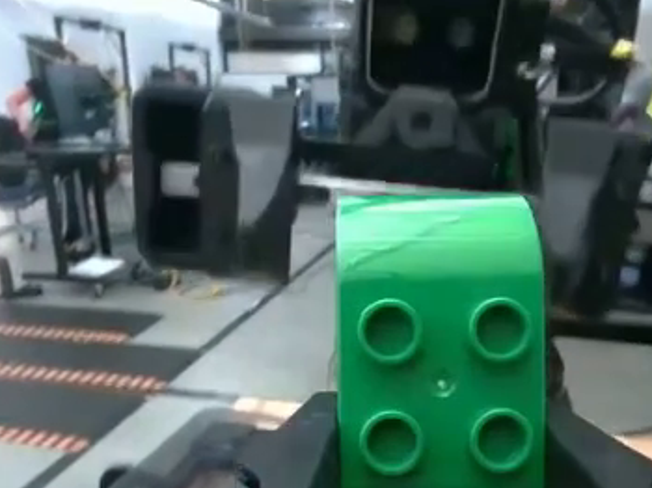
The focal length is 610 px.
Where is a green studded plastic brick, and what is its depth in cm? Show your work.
Position in the image: (438, 254)
Edges: (339, 374), (542, 371)
Size in pixels = √((542 − 339)² + (374 − 371)²) = 203 px
Real size ≈ 3.0 cm
Distance from the camera = focal length × real size / size in pixels = 610 × 3.0 / 203 = 9.0 cm
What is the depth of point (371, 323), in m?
0.091
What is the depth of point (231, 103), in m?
0.179
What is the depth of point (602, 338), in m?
1.092
